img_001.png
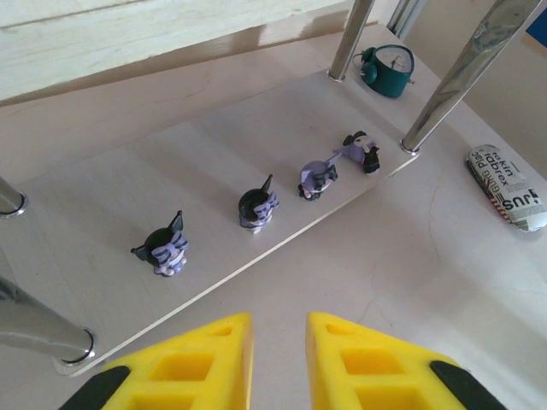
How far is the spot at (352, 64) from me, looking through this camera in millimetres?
658 mm

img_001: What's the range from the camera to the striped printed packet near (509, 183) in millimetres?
530 mm

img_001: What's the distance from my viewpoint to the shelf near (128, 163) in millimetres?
380 mm

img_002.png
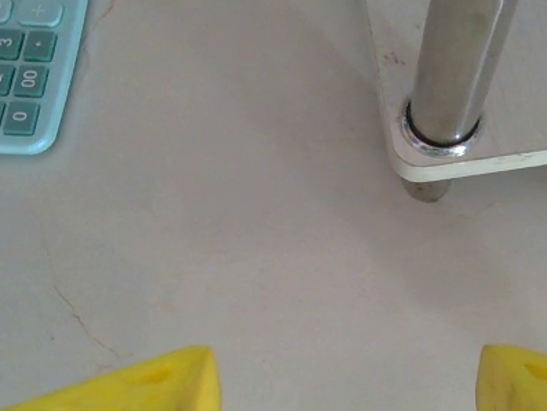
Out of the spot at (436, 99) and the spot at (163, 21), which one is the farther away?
the spot at (163, 21)

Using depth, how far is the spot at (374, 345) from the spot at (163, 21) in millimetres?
209 mm

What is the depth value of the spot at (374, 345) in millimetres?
236 mm

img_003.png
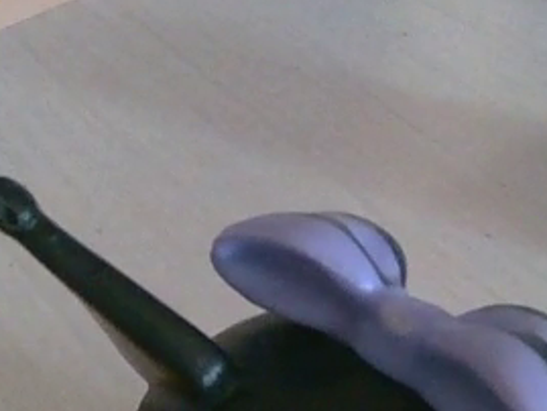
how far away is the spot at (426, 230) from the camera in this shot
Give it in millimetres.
140 mm

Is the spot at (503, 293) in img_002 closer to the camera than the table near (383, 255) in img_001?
yep

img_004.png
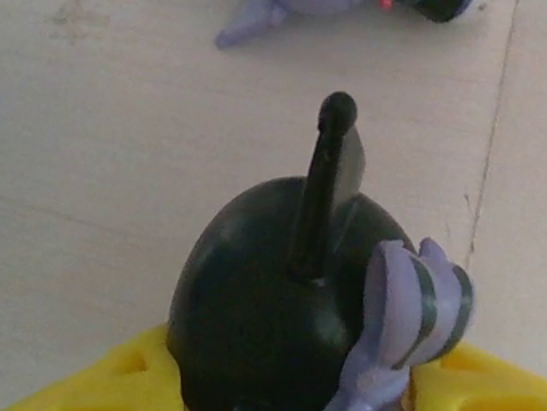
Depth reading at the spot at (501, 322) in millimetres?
186 mm

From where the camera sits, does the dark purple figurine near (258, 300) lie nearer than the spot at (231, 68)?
yep

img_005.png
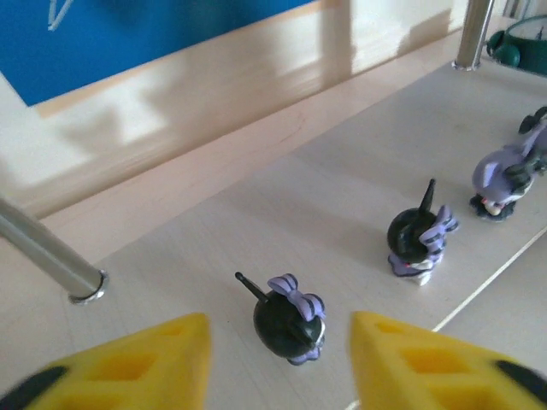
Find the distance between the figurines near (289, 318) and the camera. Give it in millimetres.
165 mm

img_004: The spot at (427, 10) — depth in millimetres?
128 mm

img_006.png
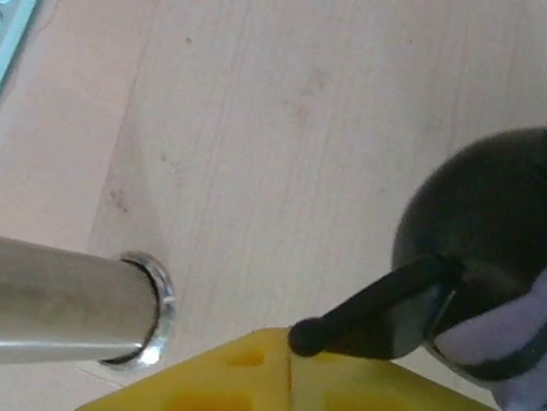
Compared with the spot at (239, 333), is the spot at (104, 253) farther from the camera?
yep

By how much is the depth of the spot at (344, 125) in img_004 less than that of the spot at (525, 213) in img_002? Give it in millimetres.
167 mm

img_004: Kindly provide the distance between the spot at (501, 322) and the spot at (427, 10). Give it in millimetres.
101 mm

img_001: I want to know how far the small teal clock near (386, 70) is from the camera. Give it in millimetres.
591 mm

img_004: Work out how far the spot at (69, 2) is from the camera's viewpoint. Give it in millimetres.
164 mm

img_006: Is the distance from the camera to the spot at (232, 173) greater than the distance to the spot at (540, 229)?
yep

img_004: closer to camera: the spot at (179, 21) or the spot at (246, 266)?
the spot at (246, 266)

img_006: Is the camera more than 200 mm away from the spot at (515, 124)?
nope

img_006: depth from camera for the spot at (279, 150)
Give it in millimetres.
145 mm

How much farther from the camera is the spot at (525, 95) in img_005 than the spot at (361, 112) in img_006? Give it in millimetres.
202 mm

